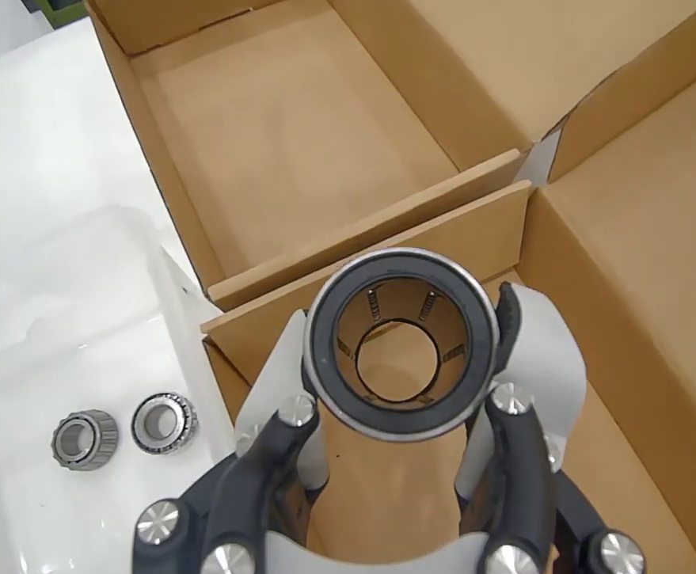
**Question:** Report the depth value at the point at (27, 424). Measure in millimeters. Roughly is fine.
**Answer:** 264 millimetres

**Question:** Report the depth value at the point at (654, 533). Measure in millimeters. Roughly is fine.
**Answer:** 190 millimetres

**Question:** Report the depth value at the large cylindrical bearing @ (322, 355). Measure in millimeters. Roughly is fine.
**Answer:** 96 millimetres

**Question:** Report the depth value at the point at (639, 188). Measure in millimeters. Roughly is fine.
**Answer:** 180 millimetres

